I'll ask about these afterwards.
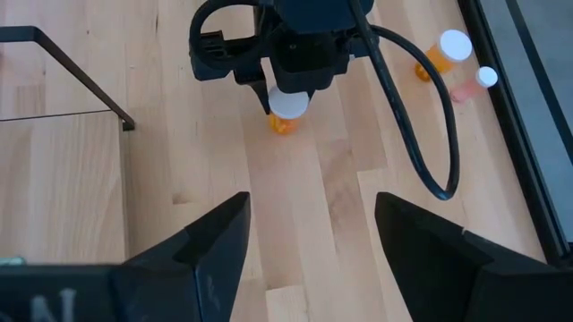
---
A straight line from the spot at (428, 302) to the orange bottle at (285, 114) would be 0.265 m long.
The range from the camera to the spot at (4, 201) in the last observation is 0.282 m.
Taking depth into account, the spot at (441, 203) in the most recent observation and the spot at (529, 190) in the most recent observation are 0.133 m apart.
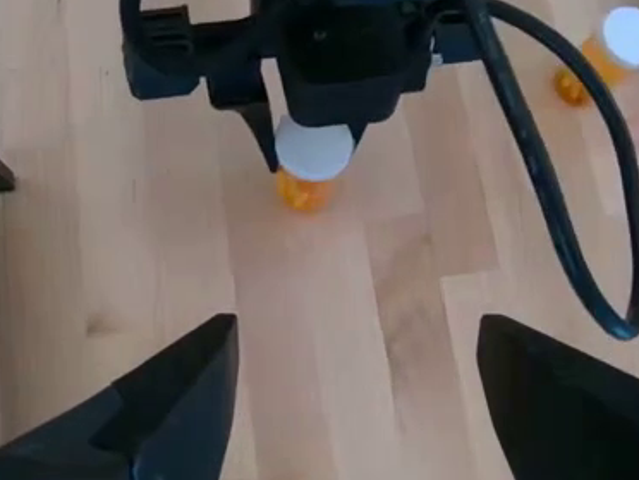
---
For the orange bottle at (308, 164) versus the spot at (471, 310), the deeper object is the spot at (471, 310).
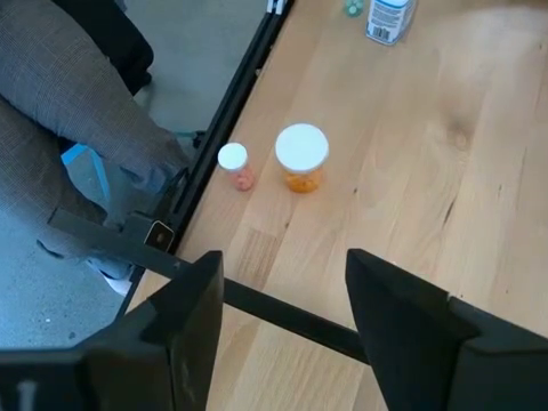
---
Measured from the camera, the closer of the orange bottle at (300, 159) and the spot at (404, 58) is the orange bottle at (300, 159).
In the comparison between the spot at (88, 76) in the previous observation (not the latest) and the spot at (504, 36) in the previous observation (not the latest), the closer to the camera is the spot at (88, 76) in the previous observation (not the latest).
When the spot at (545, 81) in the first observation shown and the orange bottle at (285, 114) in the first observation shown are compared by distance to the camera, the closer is the orange bottle at (285, 114) in the first observation shown.
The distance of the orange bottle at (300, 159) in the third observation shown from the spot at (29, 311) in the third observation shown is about 1.261 m.
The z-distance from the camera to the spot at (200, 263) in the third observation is 0.092 m.
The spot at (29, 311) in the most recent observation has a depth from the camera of 1.178 m.
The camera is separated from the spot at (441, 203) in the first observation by 0.393 m.
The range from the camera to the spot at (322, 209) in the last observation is 0.369 m.
